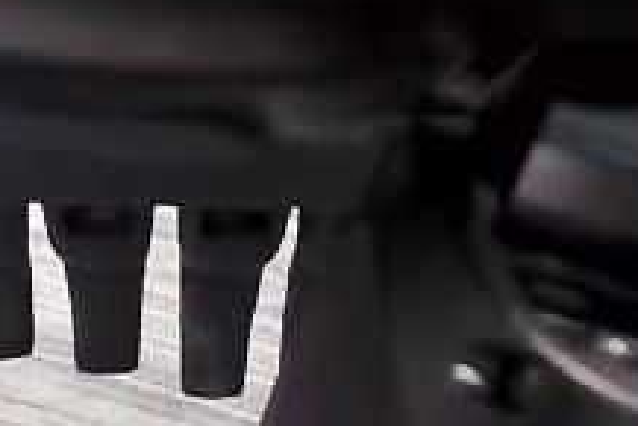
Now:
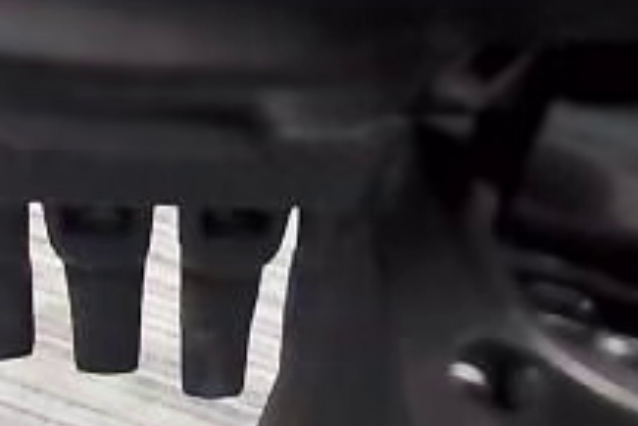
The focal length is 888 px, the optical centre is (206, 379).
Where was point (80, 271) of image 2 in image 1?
on the gripper
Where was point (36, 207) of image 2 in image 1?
on the gripper
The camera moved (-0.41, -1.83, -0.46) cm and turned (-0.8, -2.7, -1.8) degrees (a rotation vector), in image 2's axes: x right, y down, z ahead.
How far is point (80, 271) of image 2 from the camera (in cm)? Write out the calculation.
Same point in image 1: it moves with the camera, so can't triangulate
Depth by eye ~ 7.1 cm
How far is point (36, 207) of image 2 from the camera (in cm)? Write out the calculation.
Same point in image 1: it moves with the camera, so can't triangulate
Depth by eye ~ 6.6 cm
